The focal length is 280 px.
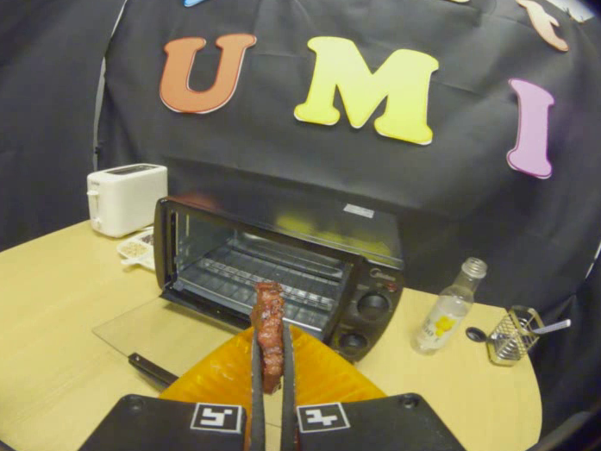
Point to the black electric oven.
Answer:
(283, 250)

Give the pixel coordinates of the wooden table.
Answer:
(15, 336)

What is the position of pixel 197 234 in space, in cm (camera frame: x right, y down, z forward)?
(-17.8, 1.7, 45.3)

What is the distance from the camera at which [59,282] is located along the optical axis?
379 mm

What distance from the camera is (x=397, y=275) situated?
0.980ft

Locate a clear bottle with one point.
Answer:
[447, 310]

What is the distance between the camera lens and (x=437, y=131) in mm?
584

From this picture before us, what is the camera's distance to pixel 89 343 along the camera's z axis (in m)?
0.278

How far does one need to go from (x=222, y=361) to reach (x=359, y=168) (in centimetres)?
62.4

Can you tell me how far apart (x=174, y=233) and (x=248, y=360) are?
342 mm

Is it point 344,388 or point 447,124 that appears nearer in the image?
point 344,388

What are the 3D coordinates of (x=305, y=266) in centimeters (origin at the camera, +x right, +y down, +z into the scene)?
(1.2, 9.5, 56.5)

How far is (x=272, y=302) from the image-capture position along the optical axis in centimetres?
13.8

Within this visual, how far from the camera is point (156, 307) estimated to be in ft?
1.312

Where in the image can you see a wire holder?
[511, 334]

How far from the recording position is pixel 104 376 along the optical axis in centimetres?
23.7

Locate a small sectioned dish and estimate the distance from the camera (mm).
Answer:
(136,247), 542 mm

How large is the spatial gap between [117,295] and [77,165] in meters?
0.622

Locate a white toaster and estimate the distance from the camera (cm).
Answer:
[126, 198], 57.3 cm

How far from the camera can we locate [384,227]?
422 millimetres

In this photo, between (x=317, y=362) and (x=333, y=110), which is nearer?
(x=317, y=362)

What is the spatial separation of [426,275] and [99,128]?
113.3 cm

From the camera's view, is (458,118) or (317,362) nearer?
(317,362)
